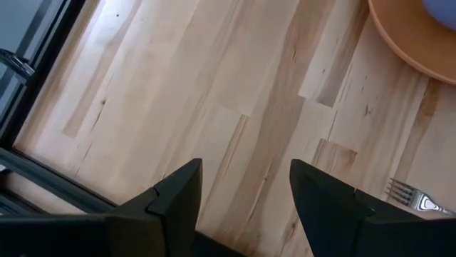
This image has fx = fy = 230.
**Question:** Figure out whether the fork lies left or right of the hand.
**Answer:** right

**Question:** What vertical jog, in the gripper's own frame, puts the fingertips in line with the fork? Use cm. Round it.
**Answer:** A correction of 10 cm down.

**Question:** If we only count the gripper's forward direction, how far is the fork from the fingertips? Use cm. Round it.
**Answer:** I'd say 12 cm.

